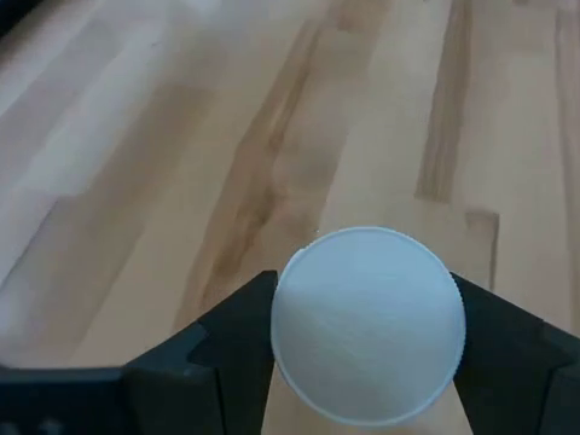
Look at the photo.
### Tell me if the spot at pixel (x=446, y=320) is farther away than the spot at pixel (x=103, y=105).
No.

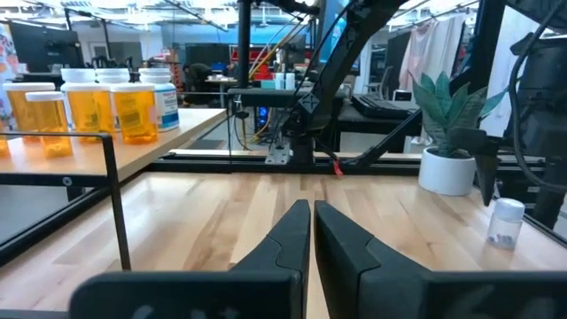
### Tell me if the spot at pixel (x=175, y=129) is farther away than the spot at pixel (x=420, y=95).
No.

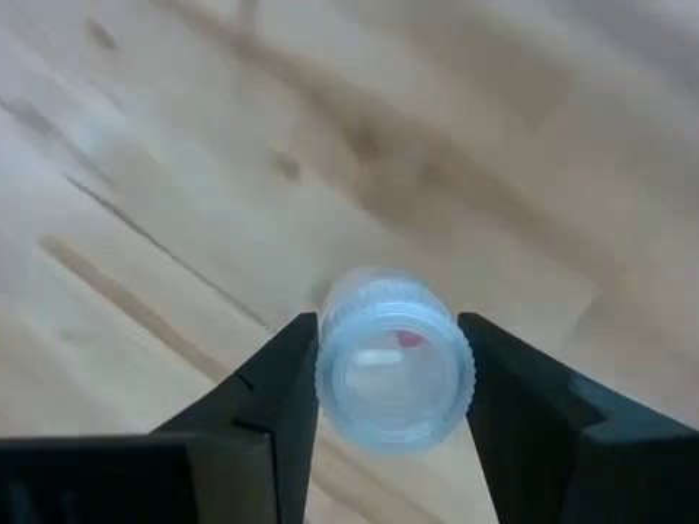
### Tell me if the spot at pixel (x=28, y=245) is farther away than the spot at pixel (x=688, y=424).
Yes.

